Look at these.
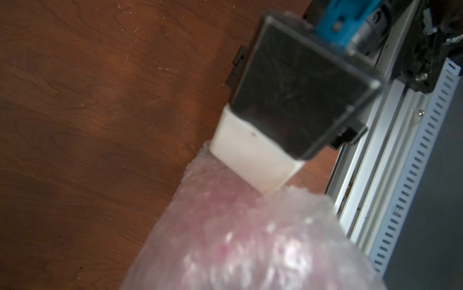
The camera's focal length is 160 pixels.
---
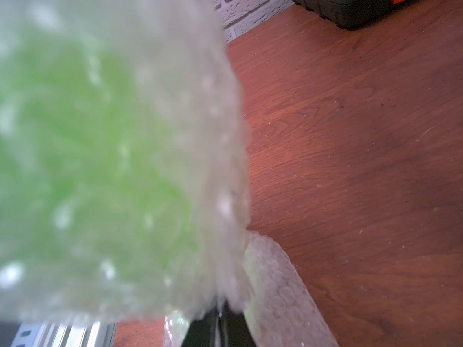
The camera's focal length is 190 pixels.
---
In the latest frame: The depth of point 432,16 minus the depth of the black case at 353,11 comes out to -4.0 centimetres.
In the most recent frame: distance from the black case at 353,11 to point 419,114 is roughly 17.5 centimetres
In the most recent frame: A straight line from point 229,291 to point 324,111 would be 18.9 centimetres long.
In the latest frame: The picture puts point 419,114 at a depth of 16.3 centimetres.
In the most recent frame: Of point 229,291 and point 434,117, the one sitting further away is point 434,117.
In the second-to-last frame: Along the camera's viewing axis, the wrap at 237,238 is 5.3 centimetres out.
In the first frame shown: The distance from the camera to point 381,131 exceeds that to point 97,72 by 7.0 centimetres.
